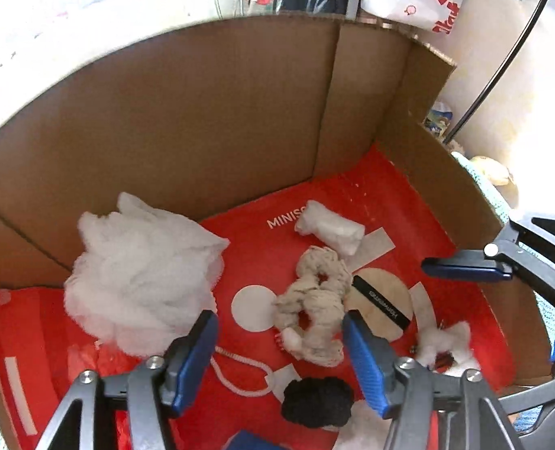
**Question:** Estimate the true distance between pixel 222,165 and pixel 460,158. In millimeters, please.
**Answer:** 323 mm

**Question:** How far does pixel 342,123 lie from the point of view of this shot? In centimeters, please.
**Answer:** 16.2 cm

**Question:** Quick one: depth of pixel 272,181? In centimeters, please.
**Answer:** 18.4 cm

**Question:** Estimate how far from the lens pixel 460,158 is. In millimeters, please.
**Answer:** 273 mm

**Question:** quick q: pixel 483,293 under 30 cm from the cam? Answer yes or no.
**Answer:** yes

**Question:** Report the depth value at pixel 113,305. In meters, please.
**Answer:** 0.090 m

